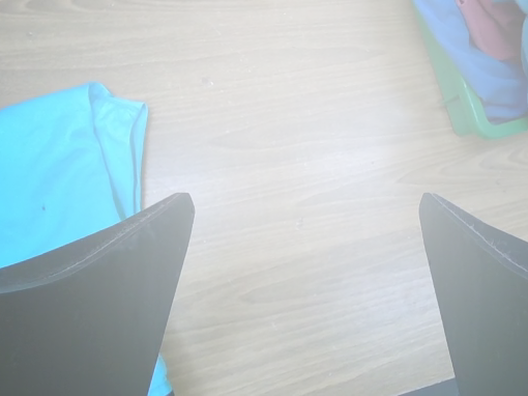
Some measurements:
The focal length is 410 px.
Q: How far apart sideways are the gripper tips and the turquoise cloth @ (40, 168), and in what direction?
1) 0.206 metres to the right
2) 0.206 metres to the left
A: 2
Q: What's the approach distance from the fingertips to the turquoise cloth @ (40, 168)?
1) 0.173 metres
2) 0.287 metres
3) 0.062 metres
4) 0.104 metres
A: 4
